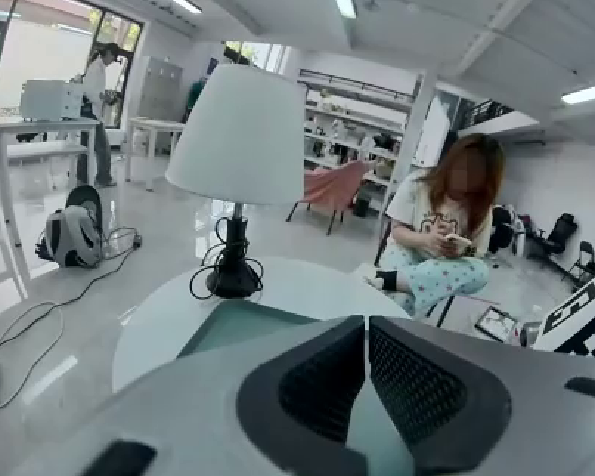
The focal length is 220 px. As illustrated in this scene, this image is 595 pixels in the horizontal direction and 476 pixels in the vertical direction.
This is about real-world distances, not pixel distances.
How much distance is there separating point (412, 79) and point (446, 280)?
459.8 centimetres

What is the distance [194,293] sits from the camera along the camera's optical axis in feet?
1.290

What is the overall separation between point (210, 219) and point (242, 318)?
6.636ft

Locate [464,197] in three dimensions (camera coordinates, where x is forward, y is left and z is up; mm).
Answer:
(696, -638, 149)

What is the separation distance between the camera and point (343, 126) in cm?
306.9

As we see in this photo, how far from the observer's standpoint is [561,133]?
6.809 feet

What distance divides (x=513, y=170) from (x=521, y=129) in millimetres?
1596

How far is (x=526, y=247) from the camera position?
301.5 centimetres

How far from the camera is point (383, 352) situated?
9.1 cm

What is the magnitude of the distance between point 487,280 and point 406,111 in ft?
11.192

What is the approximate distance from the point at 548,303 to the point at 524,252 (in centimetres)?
209.6

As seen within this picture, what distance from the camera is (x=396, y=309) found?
0.432 meters

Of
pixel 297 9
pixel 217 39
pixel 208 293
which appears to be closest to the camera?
pixel 208 293

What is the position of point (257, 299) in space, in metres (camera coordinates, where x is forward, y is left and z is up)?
(0.418, 0.074, -0.111)

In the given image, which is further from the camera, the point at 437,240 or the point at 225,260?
the point at 437,240

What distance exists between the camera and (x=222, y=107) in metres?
0.256

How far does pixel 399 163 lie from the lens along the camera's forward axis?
314.6 cm

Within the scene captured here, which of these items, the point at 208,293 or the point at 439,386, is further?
the point at 208,293

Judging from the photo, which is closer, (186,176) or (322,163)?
(186,176)

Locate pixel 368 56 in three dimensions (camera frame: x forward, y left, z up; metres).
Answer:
(2.821, -0.982, 2.951)

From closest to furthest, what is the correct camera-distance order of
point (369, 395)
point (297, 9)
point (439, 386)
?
1. point (439, 386)
2. point (369, 395)
3. point (297, 9)

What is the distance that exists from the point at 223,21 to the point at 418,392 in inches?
200.77

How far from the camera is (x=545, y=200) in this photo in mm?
2847
